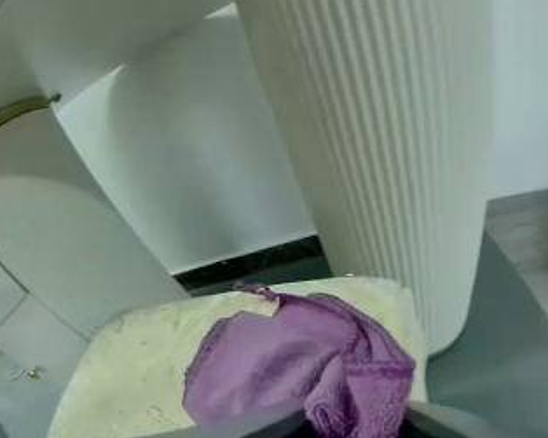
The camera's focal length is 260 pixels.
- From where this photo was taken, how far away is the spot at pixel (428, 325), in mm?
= 381
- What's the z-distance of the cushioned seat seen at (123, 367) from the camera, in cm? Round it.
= 20
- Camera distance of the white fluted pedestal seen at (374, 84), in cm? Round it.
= 20
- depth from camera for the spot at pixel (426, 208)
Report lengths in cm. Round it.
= 26
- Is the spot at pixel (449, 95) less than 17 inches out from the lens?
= yes
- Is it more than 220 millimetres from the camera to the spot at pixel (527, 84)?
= yes
